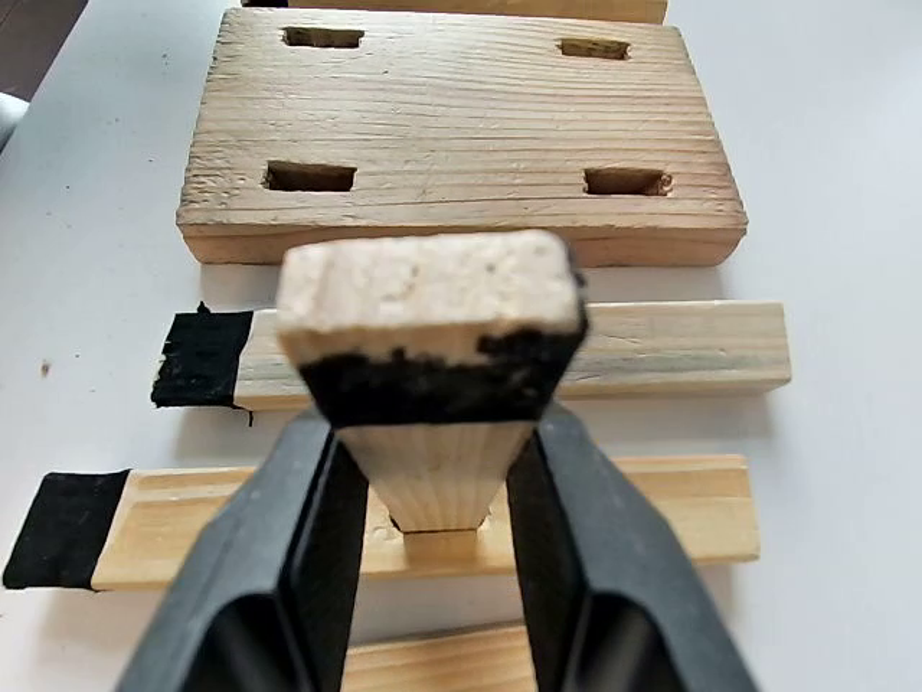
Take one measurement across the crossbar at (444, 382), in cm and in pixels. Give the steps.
Actual size ≈ 3.3 cm
Edges: (308, 390), (562, 376)
Apparent size = √((562 − 308)² + (390 − 376)²) = 254 px
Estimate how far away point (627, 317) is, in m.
0.154
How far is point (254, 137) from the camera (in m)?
0.169
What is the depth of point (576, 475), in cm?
6.5
